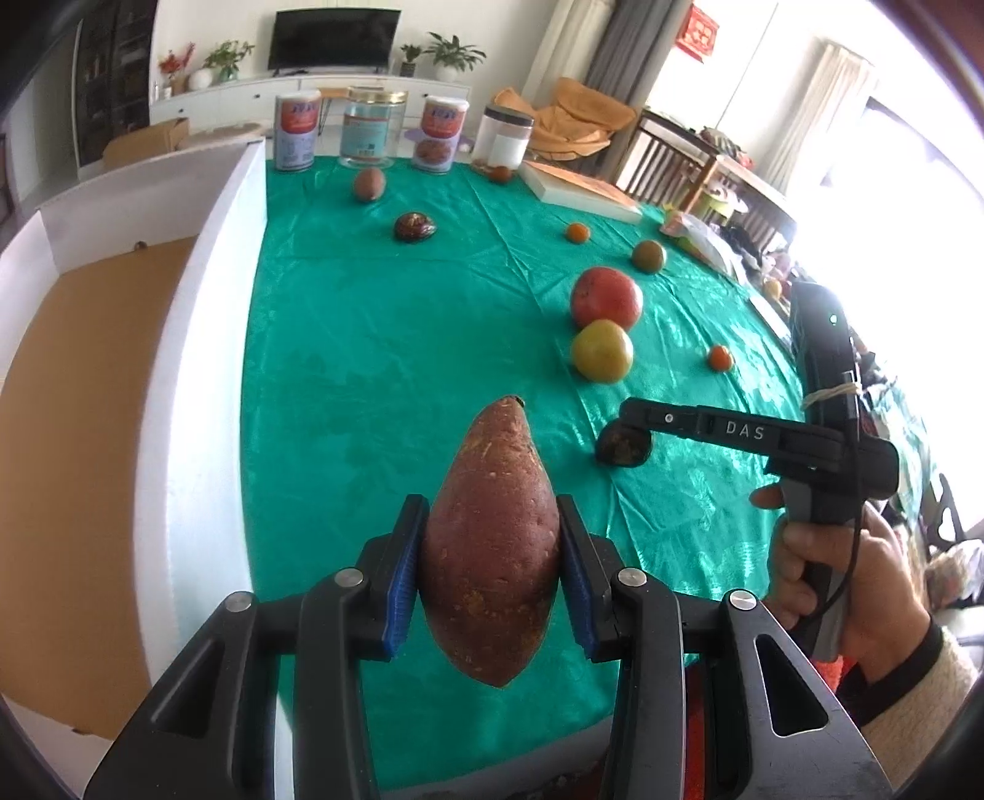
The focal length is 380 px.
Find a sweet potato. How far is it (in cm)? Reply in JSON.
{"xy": [492, 542], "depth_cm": 9.1}
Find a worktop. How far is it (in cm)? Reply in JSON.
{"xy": [382, 345], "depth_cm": 27.7}
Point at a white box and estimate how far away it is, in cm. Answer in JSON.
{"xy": [197, 382], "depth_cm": 13.1}
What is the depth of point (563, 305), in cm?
36.9
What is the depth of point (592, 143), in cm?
157.8
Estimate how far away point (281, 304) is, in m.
0.273
